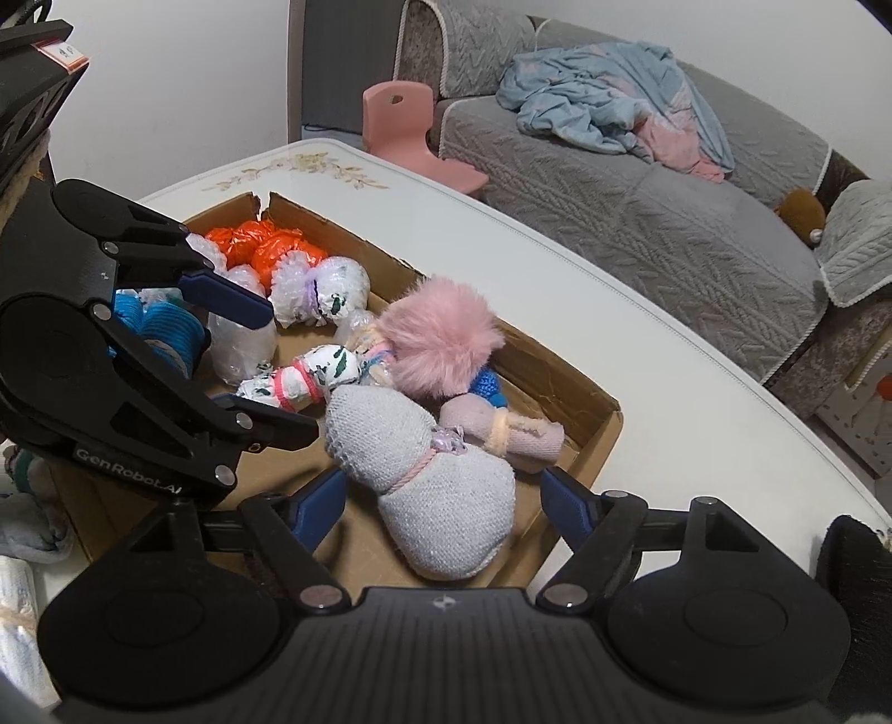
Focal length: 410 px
Which of the pink fur pompom and the grey sock roll at (x=450, y=519) is at the greater distance from the camera?
=> pink fur pompom
What's the spatial distance between the blue blanket at (x=608, y=96) and the pink fur pompom at (x=444, y=335) in inches? No need to be exact. Leave out the unit.
=> 45
The pink fur pompom: how wide in inches? No need to be exact. Leave out the unit.
=> 2
Give the 3D distance separating the shallow cardboard box at (x=540, y=383) and the grey sock roll at (x=450, y=519). Give it in inches. No need to be exact. Leave out the unit.
=> 4
Please tell me whether the blue blanket or the shallow cardboard box is farther from the camera.
=> blue blanket
